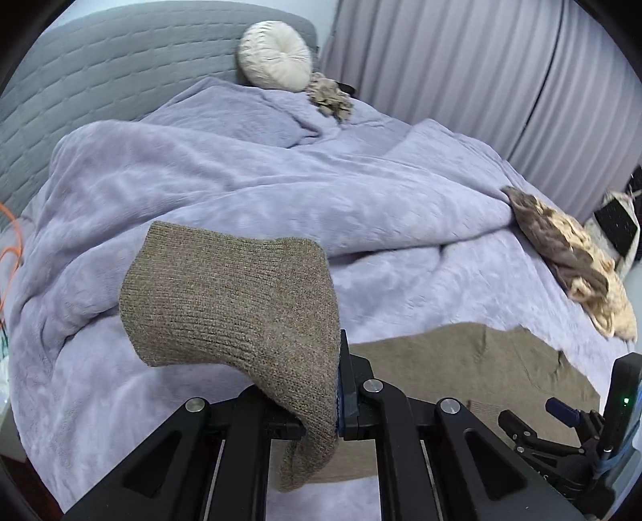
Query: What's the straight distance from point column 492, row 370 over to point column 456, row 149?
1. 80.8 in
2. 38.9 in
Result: 2.
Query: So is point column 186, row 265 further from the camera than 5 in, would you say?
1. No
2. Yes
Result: 1.
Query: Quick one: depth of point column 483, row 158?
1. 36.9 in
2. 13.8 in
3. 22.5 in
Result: 1.
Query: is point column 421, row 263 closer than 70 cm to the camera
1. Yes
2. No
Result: 1.
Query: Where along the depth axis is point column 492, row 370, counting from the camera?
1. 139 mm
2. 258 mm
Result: 2.
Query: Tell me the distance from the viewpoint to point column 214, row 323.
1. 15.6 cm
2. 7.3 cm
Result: 2.
